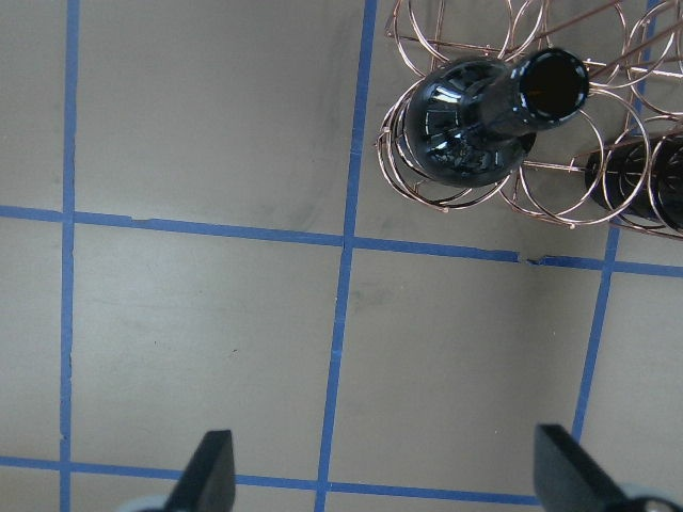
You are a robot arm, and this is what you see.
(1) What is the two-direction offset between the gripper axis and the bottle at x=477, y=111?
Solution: 4.9 centimetres right, 11.9 centimetres up
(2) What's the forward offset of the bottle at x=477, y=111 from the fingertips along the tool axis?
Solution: approximately 7.7 centimetres
